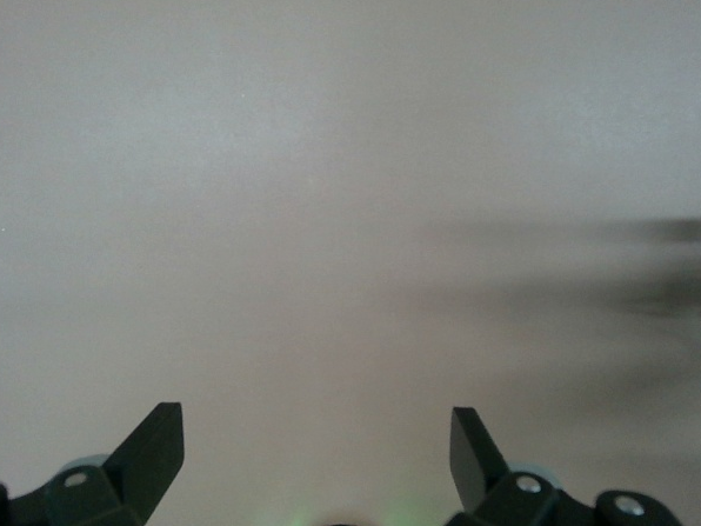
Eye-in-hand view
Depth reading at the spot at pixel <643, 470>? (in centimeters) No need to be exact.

65 cm

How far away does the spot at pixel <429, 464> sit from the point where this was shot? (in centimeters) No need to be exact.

66 cm

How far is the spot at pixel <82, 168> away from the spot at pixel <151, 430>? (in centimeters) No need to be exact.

58 cm

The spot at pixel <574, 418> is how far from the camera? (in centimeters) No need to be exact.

64 cm

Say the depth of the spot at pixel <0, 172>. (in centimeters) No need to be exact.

60 cm

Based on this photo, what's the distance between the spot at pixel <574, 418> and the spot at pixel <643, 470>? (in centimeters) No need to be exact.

13 cm

